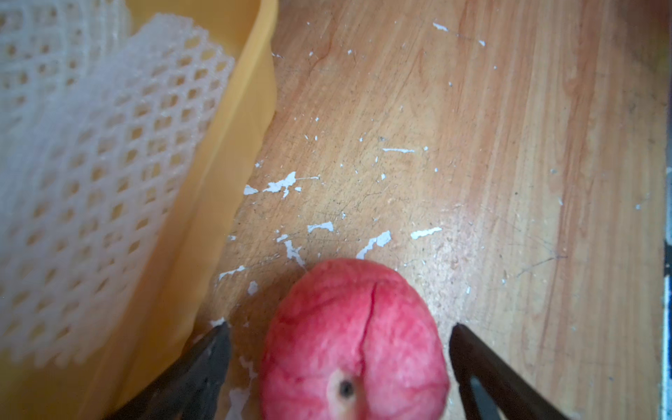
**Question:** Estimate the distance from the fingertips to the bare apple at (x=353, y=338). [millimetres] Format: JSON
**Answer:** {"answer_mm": 33}

